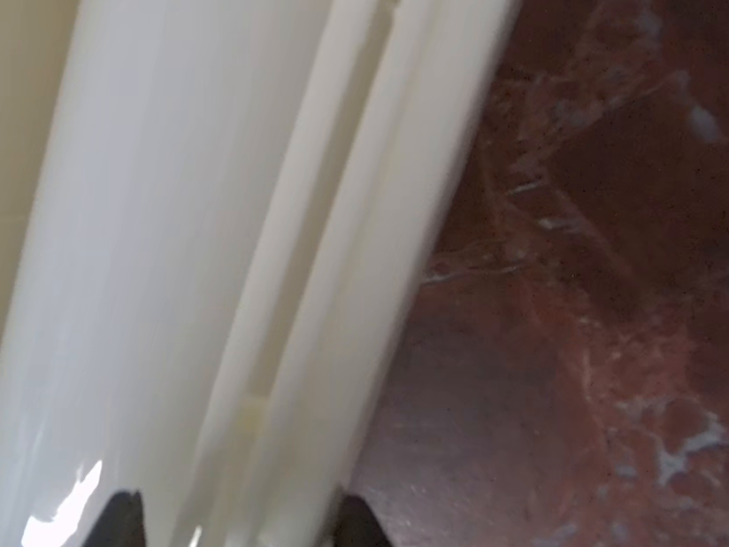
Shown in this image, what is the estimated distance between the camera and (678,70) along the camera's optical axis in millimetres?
133

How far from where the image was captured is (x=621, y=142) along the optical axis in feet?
0.45

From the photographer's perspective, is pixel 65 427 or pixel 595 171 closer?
pixel 65 427

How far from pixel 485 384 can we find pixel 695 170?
60 mm

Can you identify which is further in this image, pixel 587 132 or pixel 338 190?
pixel 587 132

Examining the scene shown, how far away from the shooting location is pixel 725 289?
0.14m

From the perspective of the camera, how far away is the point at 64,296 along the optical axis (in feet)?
0.31

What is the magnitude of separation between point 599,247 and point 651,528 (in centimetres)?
5.6

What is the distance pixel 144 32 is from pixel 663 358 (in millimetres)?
121

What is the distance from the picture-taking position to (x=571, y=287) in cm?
14.4

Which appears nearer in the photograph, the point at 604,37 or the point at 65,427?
the point at 65,427

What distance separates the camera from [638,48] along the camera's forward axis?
5.24 inches

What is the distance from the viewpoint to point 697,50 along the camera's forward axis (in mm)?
132

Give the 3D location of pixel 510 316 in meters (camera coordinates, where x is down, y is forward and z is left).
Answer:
(0.008, 0.148, -0.031)

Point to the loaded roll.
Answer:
(183, 148)

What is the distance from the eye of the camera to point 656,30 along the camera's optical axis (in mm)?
132

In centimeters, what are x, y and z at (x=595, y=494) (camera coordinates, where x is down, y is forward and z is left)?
(4.3, 15.2, -4.7)

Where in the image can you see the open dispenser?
[458, 57]
